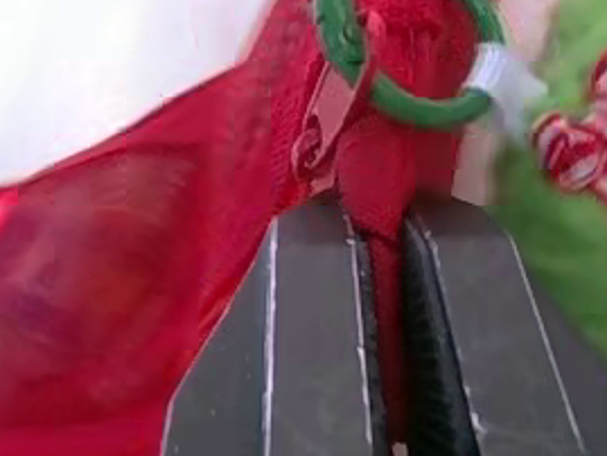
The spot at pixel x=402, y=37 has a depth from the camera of 9.8 centimetres.
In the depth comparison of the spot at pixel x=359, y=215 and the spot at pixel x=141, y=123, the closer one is the spot at pixel x=359, y=215.
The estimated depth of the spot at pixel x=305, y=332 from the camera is 6.9 centimetres.
